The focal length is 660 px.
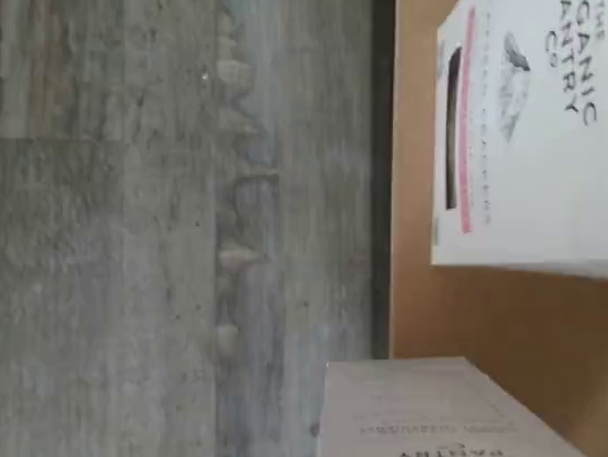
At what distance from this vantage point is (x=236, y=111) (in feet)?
1.33

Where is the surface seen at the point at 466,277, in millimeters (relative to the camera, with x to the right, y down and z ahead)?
(83, 25, 338)

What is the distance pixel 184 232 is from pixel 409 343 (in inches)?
5.89

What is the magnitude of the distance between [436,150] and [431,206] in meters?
0.03

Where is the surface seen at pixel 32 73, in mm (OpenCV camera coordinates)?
(-158, -90, 394)

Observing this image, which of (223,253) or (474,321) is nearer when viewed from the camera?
(474,321)

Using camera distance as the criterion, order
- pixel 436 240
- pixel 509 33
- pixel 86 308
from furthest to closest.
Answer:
pixel 86 308 → pixel 436 240 → pixel 509 33

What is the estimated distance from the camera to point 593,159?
0.572 ft

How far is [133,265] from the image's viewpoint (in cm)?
39.4

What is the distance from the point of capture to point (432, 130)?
340mm

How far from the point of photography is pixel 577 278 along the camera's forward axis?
0.34m

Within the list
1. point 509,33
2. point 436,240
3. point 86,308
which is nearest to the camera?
point 509,33

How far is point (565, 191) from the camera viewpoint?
190 mm

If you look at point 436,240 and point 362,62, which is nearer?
point 436,240

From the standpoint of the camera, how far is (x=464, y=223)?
281 millimetres

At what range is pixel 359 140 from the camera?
41.0cm

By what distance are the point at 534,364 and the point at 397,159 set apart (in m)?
0.12

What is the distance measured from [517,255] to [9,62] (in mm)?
314

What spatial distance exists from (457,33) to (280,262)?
0.17 m

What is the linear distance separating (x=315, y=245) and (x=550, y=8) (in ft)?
0.75

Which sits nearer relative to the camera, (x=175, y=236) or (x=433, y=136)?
(x=433, y=136)

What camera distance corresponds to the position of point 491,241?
0.25m

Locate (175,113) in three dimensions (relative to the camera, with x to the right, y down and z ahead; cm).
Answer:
(-7.7, -6.8, 40.1)
